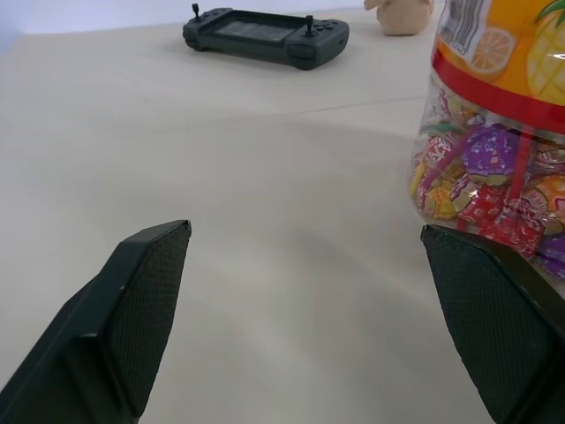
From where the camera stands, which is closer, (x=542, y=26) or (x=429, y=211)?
(x=542, y=26)

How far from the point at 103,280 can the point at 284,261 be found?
0.377ft

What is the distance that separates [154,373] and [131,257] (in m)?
0.026

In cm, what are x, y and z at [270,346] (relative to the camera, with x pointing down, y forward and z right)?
(5.3, 13.8, -0.4)

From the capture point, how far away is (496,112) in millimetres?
132

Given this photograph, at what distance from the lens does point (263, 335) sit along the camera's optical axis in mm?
142

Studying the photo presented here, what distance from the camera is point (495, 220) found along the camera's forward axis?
15.0cm

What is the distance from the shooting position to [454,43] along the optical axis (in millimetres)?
143

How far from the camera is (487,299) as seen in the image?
0.231ft

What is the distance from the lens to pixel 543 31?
0.109 meters

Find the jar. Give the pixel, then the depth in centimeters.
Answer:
(495, 132), 13.8 centimeters

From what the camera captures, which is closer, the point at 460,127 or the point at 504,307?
the point at 504,307

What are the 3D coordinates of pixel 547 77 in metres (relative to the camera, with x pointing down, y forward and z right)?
(-0.045, 0.112, 0.087)

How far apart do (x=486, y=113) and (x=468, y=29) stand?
0.110ft

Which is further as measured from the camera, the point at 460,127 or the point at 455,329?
the point at 460,127

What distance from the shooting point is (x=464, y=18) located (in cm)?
13.5

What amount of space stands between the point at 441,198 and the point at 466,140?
0.031m

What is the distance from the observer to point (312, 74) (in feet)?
1.212
